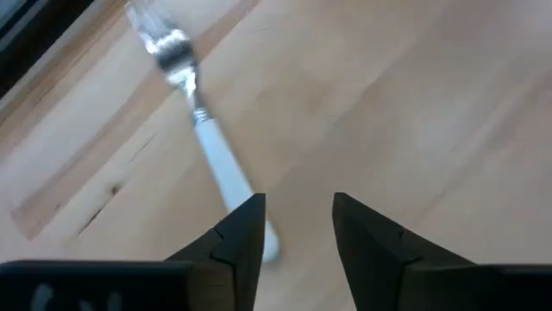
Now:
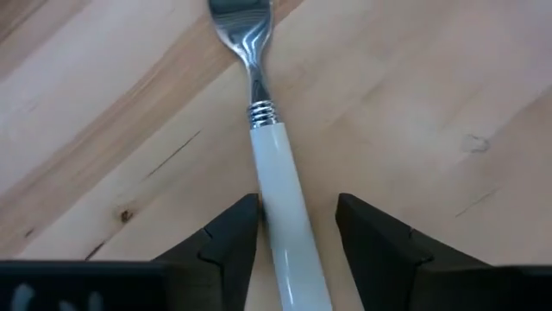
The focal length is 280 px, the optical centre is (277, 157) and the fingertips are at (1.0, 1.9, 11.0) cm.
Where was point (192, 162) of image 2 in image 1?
[152, 154]
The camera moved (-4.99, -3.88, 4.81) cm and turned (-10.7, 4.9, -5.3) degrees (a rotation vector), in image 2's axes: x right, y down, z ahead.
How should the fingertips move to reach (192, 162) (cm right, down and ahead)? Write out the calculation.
In image 1: (152, 154)
Lens distortion: small
With the camera's turn undone = (152, 154) rotated by (10.7, -4.9, 5.3) degrees = (122, 86)
Parallax in y = 86 - 162 = -76 px
Pixels from centre = 86 - 157 = -71 px
Depth = (focal length × move down - pixels from centre × move ahead) / parallax = (280 × (-3.88) - (-71) × 4.81) / (-76) = (-1086.4 - (-341.51)) / (-76) = -744.89 / (-76) = 9.8 cm
Right of the camera = (x - centre x) × depth / focal length = (192 - 277) × 9.8 / 280 = -3.0 cm
Down from the camera = (y - centre y) × depth / focal length = (162 - 157) × 9.8 / 280 = 0.2 cm
From the fingertips = (right, down, depth) - fingertips = (-3.0, 0.2, 9.8) - (1.0, 1.9, 11.0) = (-4.0, -1.7, -1.2) cm
Between the fingers? no
